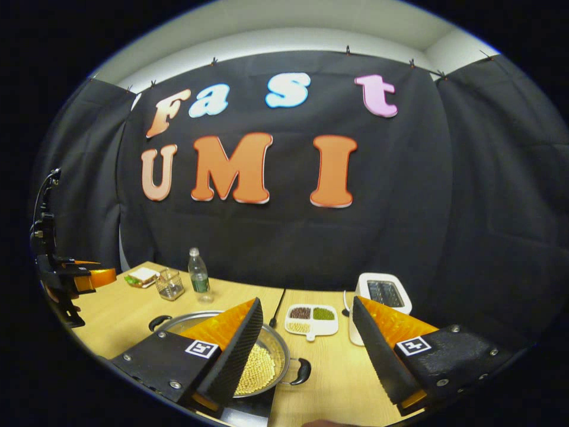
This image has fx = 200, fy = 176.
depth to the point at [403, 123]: 568 mm
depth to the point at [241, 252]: 748 mm
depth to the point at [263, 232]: 718 mm
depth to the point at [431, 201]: 597 mm
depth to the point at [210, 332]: 84 mm
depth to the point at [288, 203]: 689 mm
